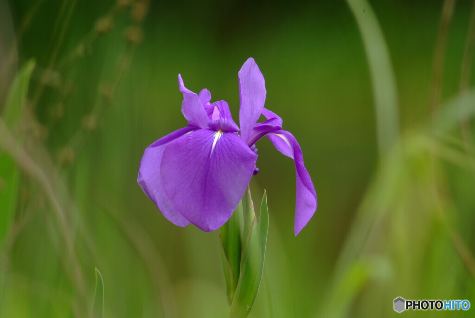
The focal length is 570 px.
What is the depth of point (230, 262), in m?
0.295
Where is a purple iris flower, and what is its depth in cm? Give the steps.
Position in the image: (218, 158)
Endpoints: (149, 196), (281, 122)
Size in pixels = sqrt((281 - 149)**2 + (196 - 122)**2) = 151 px
Real size ~ 7.6 cm
Depth = focal length * real size / size in pixels = 570 * 7.6 / 151 = 28.7 cm
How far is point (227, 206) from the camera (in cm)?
26.6
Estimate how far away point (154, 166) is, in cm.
30.9
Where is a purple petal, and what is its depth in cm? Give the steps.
Position in the image: (302, 178)
Endpoints: (284, 130), (309, 220)
Size in pixels = sqrt((309 - 284)**2 + (220 - 130)**2) = 93 px
Real size ~ 5.0 cm
Depth = focal length * real size / size in pixels = 570 * 5.0 / 93 = 30.6 cm
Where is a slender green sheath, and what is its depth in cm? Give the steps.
Position in the image: (232, 250)
Endpoints: (230, 304), (239, 202)
Size in pixels = sqrt((239 - 230)**2 + (304 - 202)**2) = 102 px
Real size ~ 5.2 cm
Depth = focal length * real size / size in pixels = 570 * 5.2 / 102 = 29.1 cm
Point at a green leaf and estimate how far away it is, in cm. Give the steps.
Position in the image: (252, 267)
Endpoints: (239, 317), (264, 191)
Size in pixels = sqrt((264 - 239)**2 + (317 - 191)**2) = 128 px
Real size ~ 6.5 cm
Depth = focal length * real size / size in pixels = 570 * 6.5 / 128 = 28.9 cm
